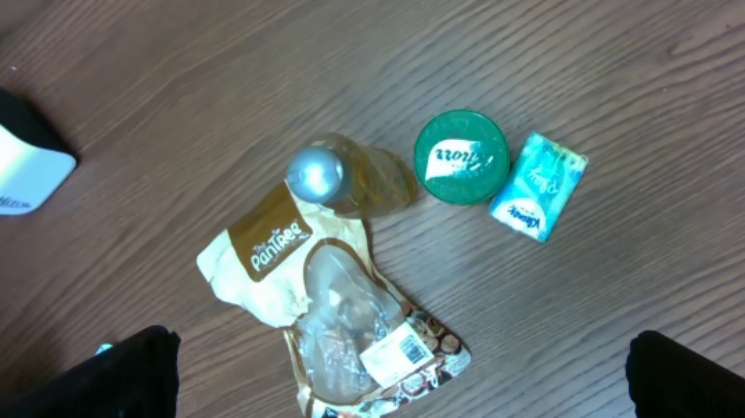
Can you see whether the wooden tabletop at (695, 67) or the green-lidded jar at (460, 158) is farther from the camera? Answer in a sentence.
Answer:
I think the wooden tabletop.
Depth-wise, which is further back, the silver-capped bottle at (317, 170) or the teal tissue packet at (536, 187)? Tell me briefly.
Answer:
the teal tissue packet
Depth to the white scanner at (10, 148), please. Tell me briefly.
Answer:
40.1 cm from the camera.
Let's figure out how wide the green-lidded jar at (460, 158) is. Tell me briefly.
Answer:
6.5 cm
